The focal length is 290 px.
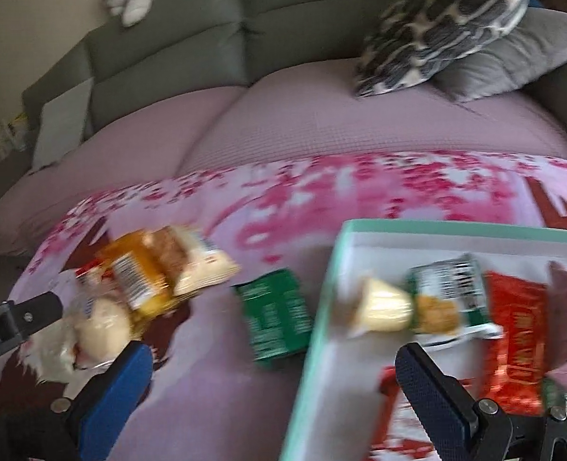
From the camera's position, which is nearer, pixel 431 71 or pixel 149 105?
pixel 431 71

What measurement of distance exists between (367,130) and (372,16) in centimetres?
57.6

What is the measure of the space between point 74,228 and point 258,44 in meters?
0.759

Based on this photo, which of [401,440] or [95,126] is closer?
[401,440]

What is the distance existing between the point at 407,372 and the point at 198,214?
11.70 inches

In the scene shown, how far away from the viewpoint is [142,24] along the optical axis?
0.818m

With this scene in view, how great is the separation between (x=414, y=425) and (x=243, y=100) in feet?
2.251

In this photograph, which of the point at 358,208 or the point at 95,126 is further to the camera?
the point at 95,126

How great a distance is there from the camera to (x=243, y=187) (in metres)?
0.354

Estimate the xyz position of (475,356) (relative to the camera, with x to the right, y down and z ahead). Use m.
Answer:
(0.132, 0.081, 0.154)

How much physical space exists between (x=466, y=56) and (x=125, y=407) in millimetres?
564

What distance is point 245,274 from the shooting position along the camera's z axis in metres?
0.259

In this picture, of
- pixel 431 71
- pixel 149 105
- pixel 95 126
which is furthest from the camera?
pixel 95 126

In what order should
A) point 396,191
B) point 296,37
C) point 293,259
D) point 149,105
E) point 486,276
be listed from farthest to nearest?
point 149,105, point 296,37, point 396,191, point 293,259, point 486,276

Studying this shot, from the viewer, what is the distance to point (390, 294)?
17.4 cm

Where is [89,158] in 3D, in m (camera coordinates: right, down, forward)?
(-0.587, -0.234, 0.736)

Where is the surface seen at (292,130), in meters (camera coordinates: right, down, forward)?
(0.014, -0.155, 0.437)

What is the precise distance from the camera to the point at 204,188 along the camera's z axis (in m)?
0.376

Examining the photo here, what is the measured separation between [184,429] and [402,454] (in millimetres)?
150

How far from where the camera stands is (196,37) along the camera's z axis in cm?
83.3

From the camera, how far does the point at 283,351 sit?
172 millimetres

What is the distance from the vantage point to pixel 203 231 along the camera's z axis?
0.316 metres

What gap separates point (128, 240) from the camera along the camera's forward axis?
247 mm
